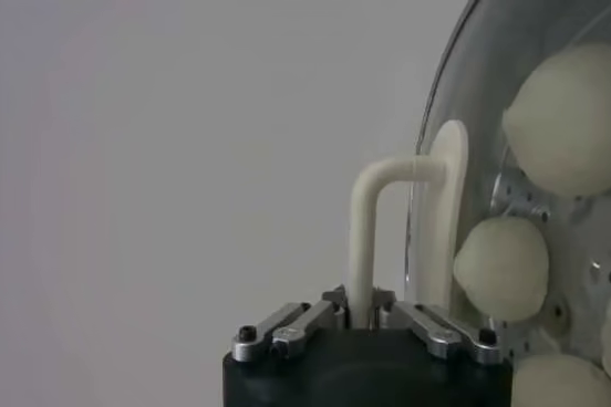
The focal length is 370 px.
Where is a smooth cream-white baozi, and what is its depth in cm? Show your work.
Pixel: (500, 271)
Edges: (501, 218), (501, 319)
Size in the image = 319 − 218 = 101 px
Real size ≈ 6.9 cm
Distance = focal length × real size / size in the image = 370 × 6.9 / 101 = 25.3 cm
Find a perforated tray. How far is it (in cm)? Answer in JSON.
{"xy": [609, 230], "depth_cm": 19.5}
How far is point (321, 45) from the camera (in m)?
0.467
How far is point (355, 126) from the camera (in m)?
0.493
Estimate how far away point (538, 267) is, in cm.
23.0
